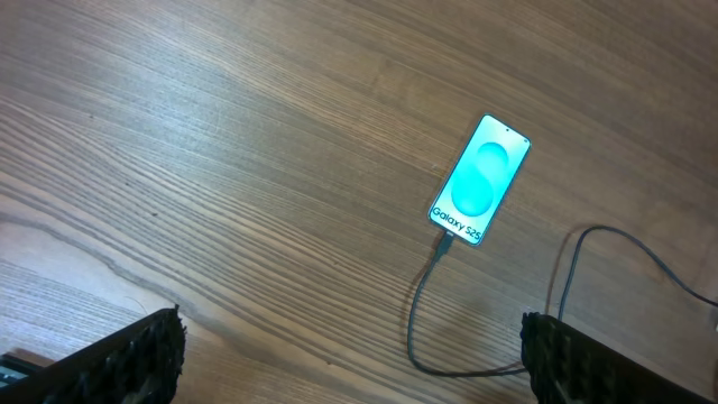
A straight line from the surface at (264, 33) to the surface at (266, 83) would be 2 inches long.
The surface at (125, 278) sits 15 inches from the camera.
Of the surface at (82, 286) and the surface at (543, 62), the more remote from the camera is the surface at (543, 62).
The surface at (361, 82) lies at roughly 17 inches from the camera.
The distance from the surface at (369, 99) to the surface at (82, 286) is 15 inches.
Along the camera's viewing axis, the surface at (266, 83) is 16 inches out.
The camera is separated from the surface at (369, 99) by 17 inches.
